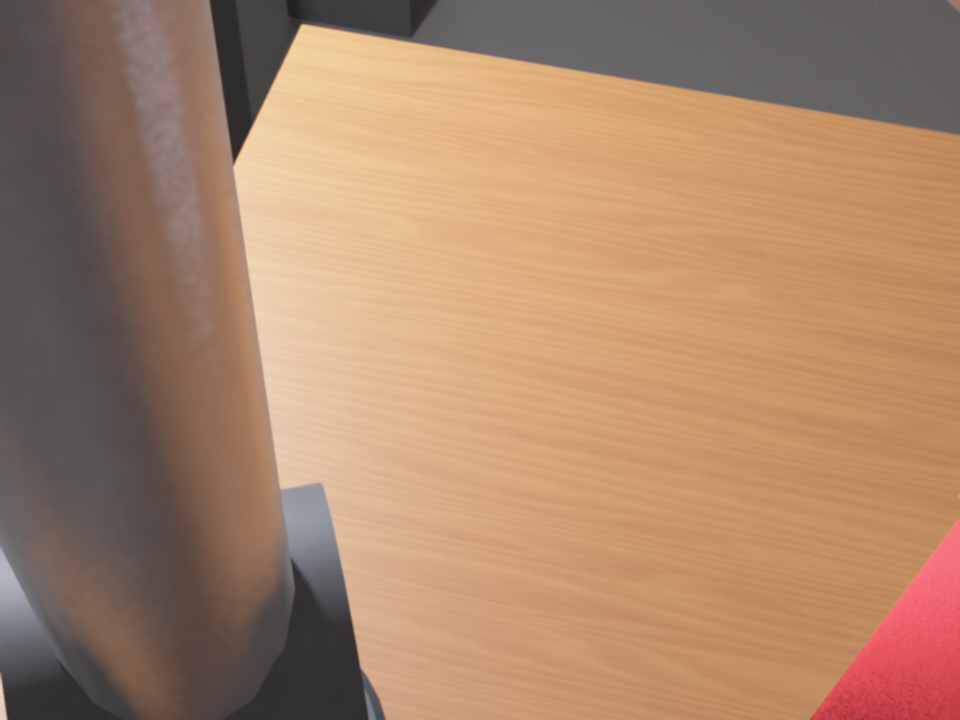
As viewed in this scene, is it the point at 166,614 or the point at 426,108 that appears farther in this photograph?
the point at 426,108

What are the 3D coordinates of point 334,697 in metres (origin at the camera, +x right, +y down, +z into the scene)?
(-0.045, 0.105, 0.496)

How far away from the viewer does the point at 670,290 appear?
2.589 feet

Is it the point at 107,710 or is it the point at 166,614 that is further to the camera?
the point at 107,710

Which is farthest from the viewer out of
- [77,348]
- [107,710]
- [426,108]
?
[426,108]

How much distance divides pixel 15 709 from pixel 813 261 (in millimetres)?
472

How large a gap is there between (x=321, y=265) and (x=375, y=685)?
9.20 inches

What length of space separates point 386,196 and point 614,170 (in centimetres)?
12.1

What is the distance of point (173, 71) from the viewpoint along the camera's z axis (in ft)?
0.869

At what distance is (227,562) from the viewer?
40.9cm

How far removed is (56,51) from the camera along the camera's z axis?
23.9cm

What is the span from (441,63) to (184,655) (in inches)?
20.54

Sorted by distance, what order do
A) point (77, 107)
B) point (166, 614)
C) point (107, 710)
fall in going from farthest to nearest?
point (107, 710), point (166, 614), point (77, 107)

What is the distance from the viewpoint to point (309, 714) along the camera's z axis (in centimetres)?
49.6

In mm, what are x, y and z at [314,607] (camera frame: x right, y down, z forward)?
(-51, 77, 495)

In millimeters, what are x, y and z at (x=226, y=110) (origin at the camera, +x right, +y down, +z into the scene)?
(-288, -283, 1810)

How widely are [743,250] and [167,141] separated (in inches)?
22.20

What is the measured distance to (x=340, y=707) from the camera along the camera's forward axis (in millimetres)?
497

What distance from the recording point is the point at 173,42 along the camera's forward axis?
10.25 inches

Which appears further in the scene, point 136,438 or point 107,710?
point 107,710

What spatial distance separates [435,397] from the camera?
0.746 metres

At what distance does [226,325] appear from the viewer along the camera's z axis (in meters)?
0.334

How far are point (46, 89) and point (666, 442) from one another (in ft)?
1.694
